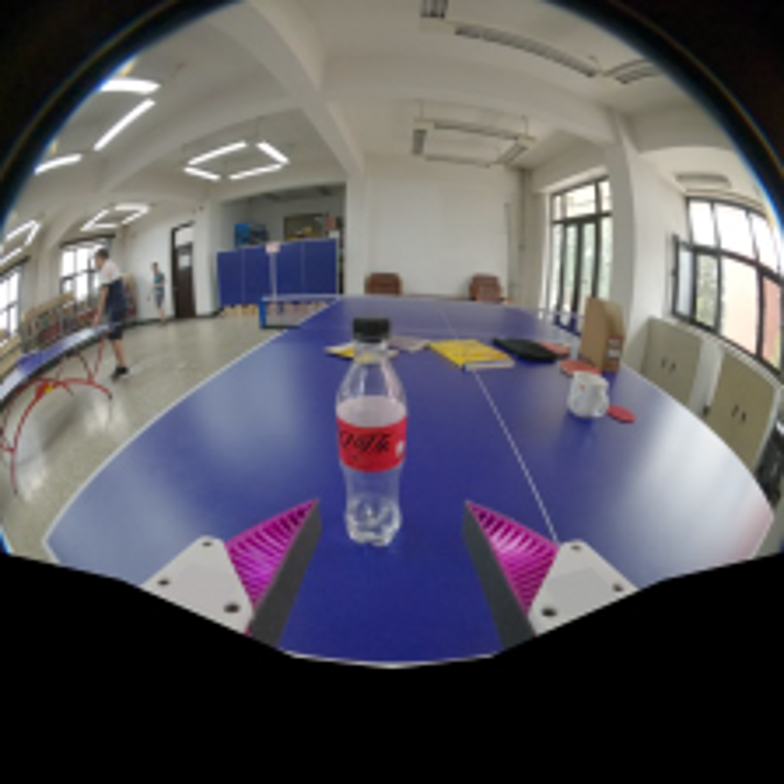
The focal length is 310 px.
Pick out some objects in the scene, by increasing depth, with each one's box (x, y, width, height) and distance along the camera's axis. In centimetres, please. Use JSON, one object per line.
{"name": "clear plastic bottle", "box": [336, 318, 70, 228], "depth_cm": 24.7}
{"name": "white mug", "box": [567, 371, 42, 45], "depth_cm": 57.0}
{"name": "brown cardboard box", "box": [581, 298, 45, 73], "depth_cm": 92.2}
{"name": "yellow book", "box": [430, 340, 84, 31], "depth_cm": 97.5}
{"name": "yellow book", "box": [326, 343, 73, 17], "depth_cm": 98.7}
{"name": "black pouch", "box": [494, 340, 62, 20], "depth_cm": 109.1}
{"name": "brown armchair", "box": [469, 276, 35, 28], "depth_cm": 585.9}
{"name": "brown armchair", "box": [364, 273, 38, 21], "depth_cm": 591.2}
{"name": "blue folding partition", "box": [217, 238, 123, 70], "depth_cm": 606.5}

